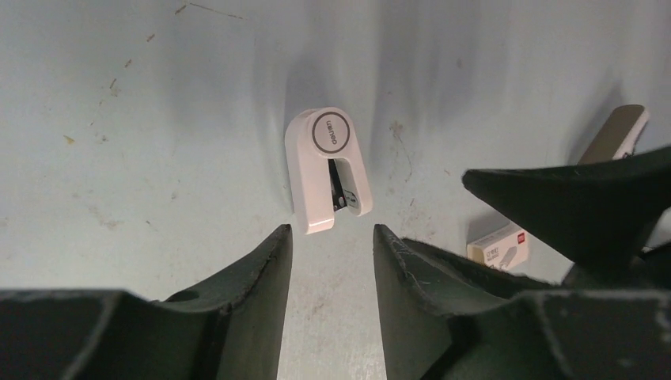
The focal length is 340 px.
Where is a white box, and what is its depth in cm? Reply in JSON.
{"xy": [499, 249], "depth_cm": 26.9}
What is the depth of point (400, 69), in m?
0.217
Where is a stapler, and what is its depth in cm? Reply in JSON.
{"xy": [327, 170], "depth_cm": 18.1}
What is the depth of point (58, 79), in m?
0.141
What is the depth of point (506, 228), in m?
0.288
